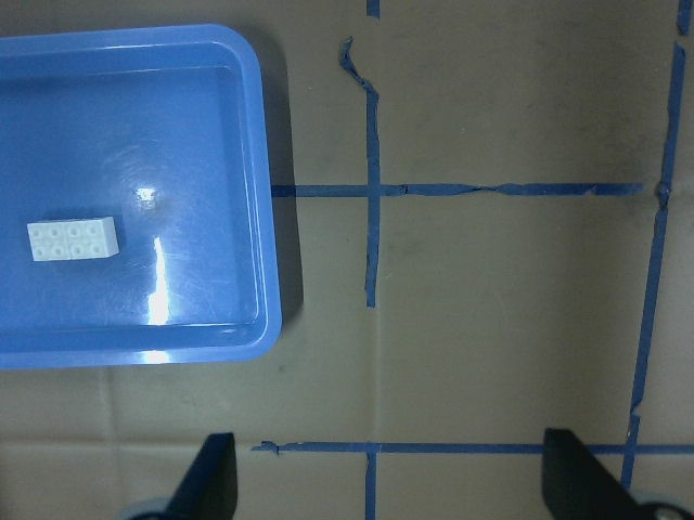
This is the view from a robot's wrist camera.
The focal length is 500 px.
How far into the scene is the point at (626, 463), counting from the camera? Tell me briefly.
468 millimetres from the camera.

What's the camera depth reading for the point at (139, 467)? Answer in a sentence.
I'd say 486 millimetres.

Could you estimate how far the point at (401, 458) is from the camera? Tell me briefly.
Close to 473 millimetres.

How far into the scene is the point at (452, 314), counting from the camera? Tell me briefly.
Looks like 441 millimetres.

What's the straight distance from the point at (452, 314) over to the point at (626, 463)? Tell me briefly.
Just about 221 millimetres.

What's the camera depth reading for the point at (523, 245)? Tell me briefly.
Somewhere near 427 millimetres.

